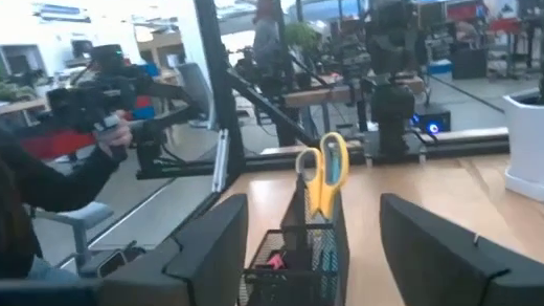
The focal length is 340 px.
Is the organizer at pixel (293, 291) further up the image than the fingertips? No.
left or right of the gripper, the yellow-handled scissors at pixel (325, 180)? I'd say right.
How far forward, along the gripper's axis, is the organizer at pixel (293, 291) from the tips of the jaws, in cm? 15.7 cm forward.
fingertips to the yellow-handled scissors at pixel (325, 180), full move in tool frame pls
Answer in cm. The gripper should go 2.9 cm right, 9.5 cm down and 23.7 cm forward.
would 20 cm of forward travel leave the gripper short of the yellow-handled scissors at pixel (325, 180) Yes
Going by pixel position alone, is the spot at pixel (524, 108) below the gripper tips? No.
